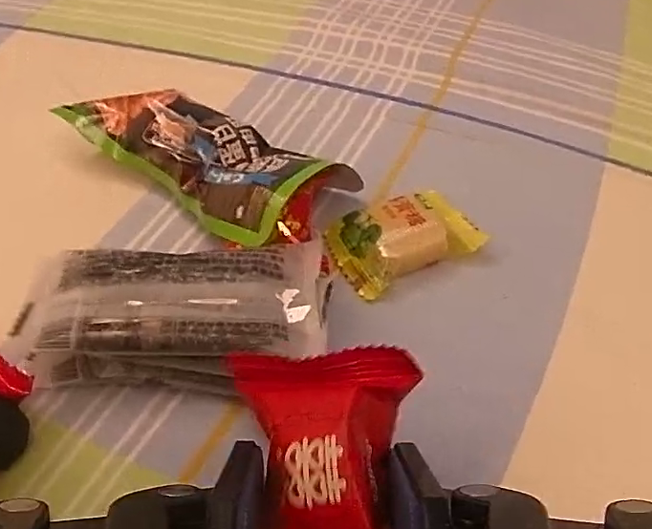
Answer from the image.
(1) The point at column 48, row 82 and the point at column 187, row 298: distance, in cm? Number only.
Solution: 17.2
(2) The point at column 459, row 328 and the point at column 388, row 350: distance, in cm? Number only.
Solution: 6.8
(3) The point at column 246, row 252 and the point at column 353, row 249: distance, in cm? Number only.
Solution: 3.4
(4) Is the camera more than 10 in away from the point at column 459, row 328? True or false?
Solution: False
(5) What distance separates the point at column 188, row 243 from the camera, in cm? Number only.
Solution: 22.7
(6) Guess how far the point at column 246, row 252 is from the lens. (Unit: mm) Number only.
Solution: 198
